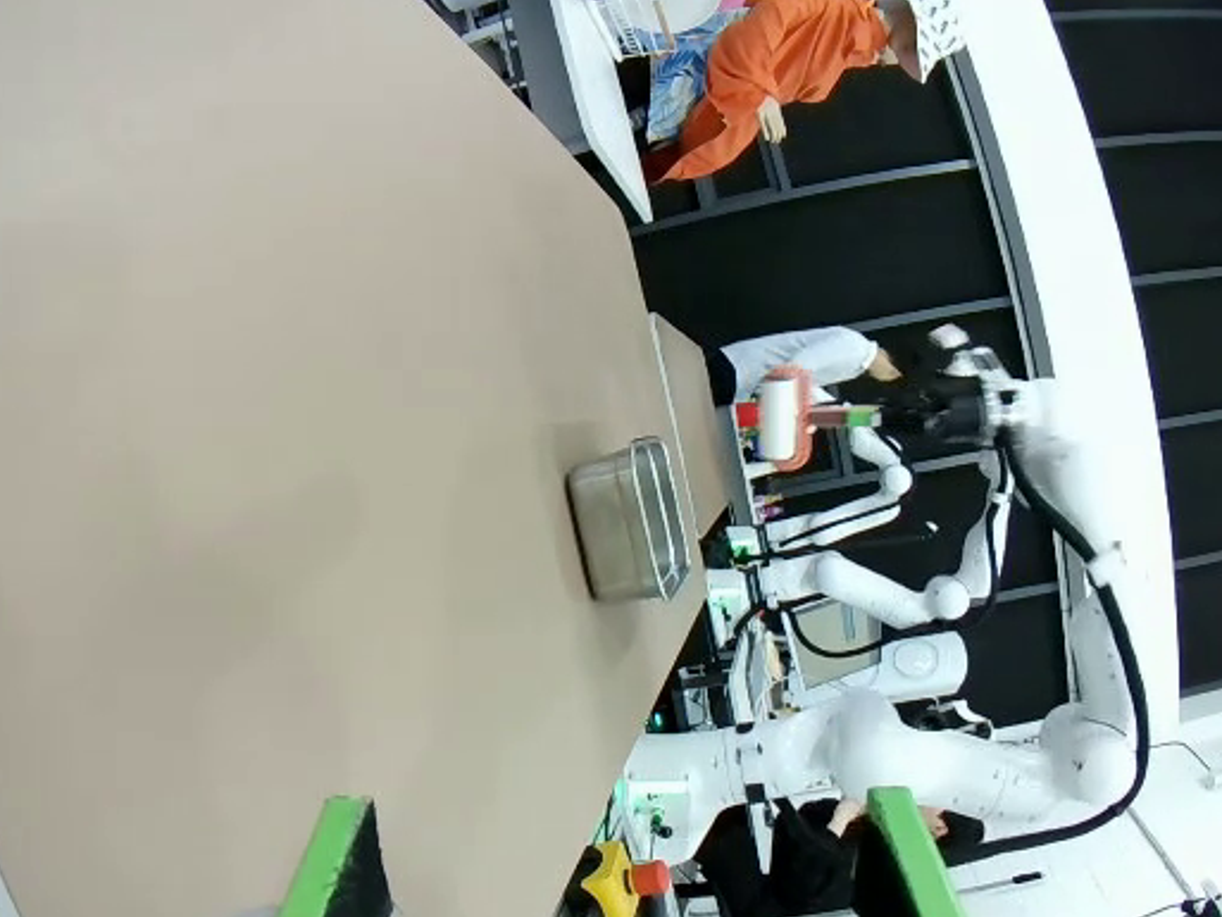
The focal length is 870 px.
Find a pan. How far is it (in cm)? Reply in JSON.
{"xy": [630, 518], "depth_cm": 62.6}
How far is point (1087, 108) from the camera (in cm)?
379.7
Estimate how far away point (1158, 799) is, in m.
3.695
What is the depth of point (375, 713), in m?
0.330
